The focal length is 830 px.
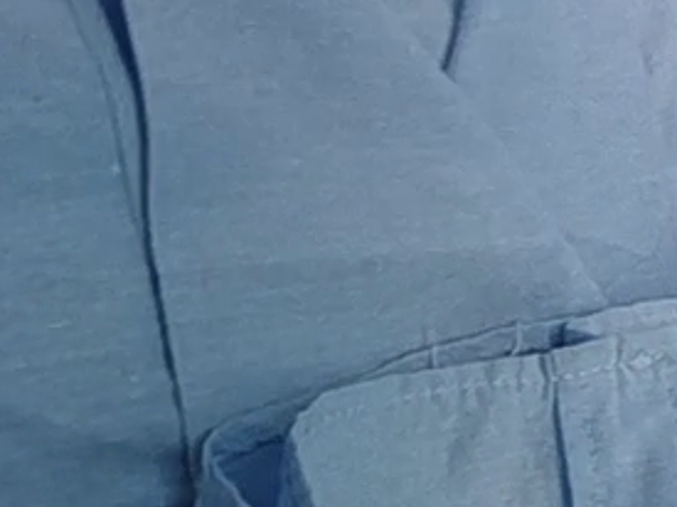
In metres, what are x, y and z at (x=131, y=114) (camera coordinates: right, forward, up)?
(-0.036, 0.141, 0.025)

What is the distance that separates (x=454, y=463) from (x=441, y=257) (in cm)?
4.1

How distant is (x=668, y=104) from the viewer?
0.238m

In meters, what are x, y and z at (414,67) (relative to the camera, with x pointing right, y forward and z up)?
(0.017, 0.173, 0.039)

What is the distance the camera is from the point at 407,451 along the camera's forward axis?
0.507ft

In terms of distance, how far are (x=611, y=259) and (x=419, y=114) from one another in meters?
0.067

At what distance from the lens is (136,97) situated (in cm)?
14.2

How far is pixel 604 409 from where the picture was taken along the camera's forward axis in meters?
0.185

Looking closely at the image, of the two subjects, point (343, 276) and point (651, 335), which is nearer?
point (343, 276)

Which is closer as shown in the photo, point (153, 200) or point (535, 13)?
point (153, 200)

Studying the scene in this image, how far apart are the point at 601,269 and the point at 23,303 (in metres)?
0.137

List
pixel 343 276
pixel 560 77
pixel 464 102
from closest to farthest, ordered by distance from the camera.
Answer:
pixel 343 276 → pixel 464 102 → pixel 560 77

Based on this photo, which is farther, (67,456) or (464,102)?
(464,102)

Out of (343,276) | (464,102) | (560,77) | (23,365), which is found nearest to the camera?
(23,365)

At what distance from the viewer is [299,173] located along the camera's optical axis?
15.5 cm

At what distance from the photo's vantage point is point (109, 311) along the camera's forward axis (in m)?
0.134

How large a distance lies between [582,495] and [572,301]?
0.044 m

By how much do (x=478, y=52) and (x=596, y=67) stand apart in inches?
1.75

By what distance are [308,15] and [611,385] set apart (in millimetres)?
107

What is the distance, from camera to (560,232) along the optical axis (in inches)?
7.53

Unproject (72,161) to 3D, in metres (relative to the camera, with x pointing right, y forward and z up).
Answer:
(-0.045, 0.135, 0.016)

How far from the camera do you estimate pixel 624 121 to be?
21.8 centimetres

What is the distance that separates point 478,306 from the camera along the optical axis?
6.75 inches
